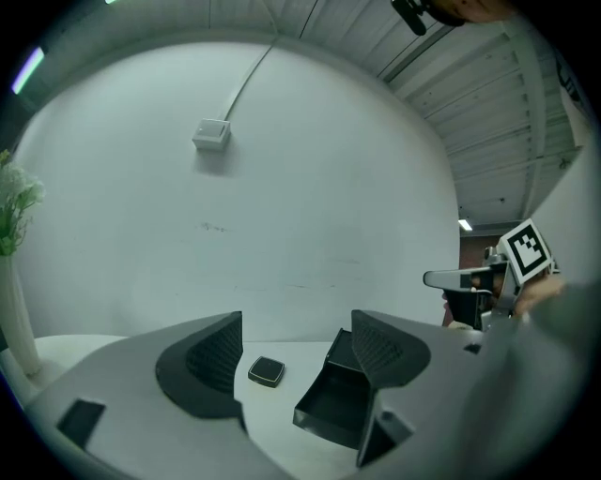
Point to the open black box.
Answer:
(337, 400)

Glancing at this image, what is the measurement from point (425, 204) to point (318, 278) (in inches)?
32.03

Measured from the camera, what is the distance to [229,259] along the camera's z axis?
0.352m

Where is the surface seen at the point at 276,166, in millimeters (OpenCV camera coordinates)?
(-72, -231, 399)

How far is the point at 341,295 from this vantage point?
1.491 ft

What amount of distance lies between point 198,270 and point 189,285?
5.1 centimetres

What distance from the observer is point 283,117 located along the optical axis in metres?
0.409

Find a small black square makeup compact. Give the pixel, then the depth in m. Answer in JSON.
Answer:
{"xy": [267, 370], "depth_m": 0.239}

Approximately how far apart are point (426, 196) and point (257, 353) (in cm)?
113.6

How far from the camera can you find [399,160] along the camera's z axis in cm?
60.3

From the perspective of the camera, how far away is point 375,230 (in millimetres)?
515

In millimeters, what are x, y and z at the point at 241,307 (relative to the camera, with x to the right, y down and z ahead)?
(-161, 184, 355)

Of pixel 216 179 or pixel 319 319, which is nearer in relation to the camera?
pixel 216 179

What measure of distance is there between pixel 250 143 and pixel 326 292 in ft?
1.733

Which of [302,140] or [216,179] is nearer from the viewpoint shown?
[216,179]

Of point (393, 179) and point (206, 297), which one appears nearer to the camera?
point (206, 297)

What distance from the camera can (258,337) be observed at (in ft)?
1.190

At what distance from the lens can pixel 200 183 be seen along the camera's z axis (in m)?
0.329

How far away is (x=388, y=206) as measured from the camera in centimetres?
54.7
